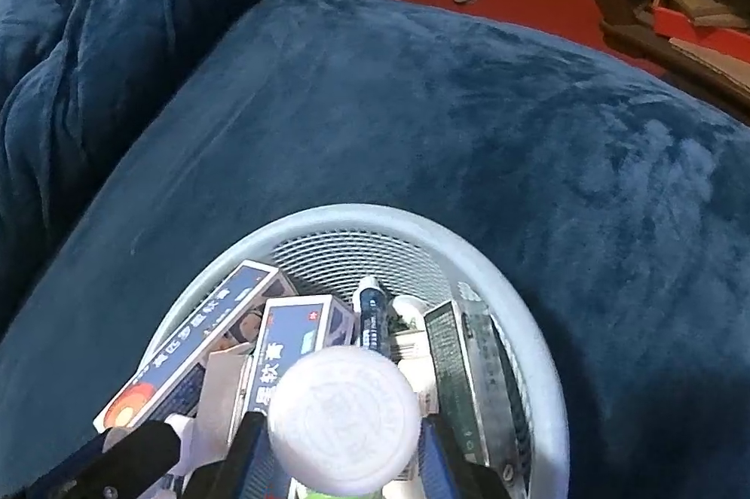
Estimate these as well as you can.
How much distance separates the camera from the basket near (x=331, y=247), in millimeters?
247mm
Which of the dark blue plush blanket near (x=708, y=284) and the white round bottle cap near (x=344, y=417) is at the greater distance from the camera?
the dark blue plush blanket
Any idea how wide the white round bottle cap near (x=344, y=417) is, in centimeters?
4.1cm
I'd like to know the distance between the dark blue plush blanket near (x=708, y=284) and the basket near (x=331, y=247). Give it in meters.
0.205m
